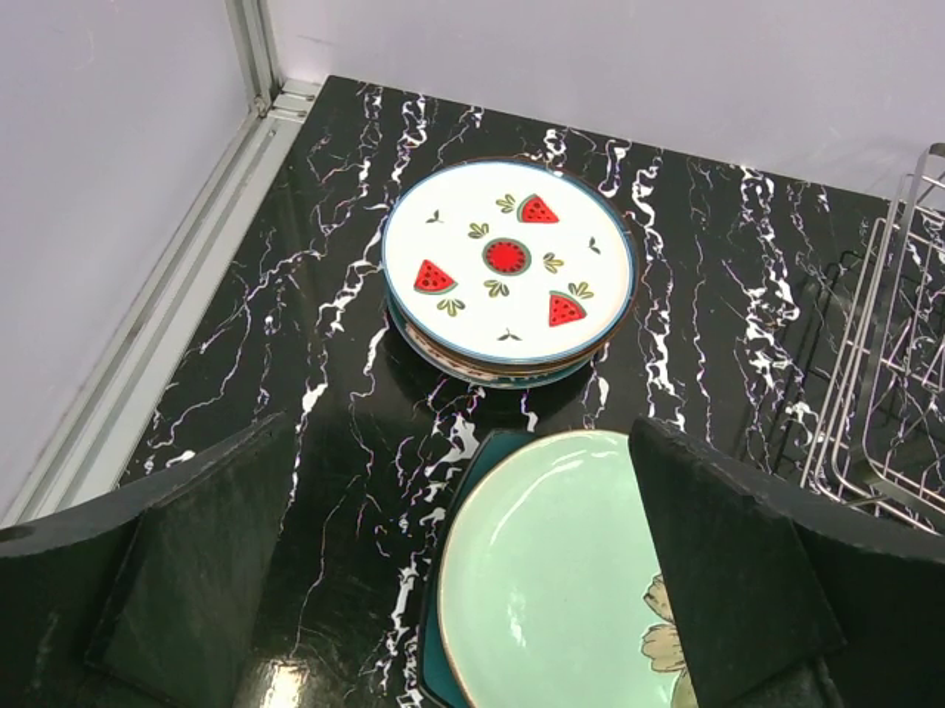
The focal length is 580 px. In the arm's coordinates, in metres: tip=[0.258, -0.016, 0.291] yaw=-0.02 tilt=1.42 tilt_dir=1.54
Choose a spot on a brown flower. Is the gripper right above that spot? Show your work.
Brown flower: pixel (663, 646)
Going straight down, the gripper lands at: (425, 591)
Error right in the picture ~ 0.145 m
Error up in the picture ~ -0.029 m
Picture right, in the arm's axes = (cos(yaw), sin(yaw)) = (cos(-0.02), sin(-0.02)) = (1.000, -0.020)
Picture up, in the arm's axes = (-sin(yaw), cos(yaw)) = (0.020, 1.000)
Move = error right * picture right + error up * picture up = 0.145 * (1.000, -0.020) + (-0.029) * (0.020, 1.000) = (0.144, -0.032) m
Target = tip + move = (0.258, -0.016) + (0.144, -0.032) = (0.402, -0.048) m
Distance to move = sqrt(0.144**2 + (-0.032)**2) = 0.148 m
Lined up (within 0.02 m)? 0.148 >= 0.02, so no
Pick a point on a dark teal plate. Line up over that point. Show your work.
Dark teal plate: pixel (433, 663)
Going straight down, the gripper lands at: (425, 591)
Error right in the picture ~ 0.007 m
Error up in the picture ~ -0.039 m
Picture right, in the arm's axes = (cos(yaw), sin(yaw)) = (cos(-0.02), sin(-0.02)) = (1.000, -0.020)
Picture up, in the arm's axes = (-sin(yaw), cos(yaw)) = (0.020, 1.000)
Move = error right * picture right + error up * picture up = 0.007 * (1.000, -0.020) + (-0.039) * (0.020, 1.000) = (0.006, -0.039) m
Target = tip + move = (0.258, -0.016) + (0.006, -0.039) = (0.264, -0.055) m
Distance to move = sqrt(0.006**2 + (-0.039)**2) = 0.039 m
Lined up before the move (within 0.02 m)? 0.039 >= 0.02, so no
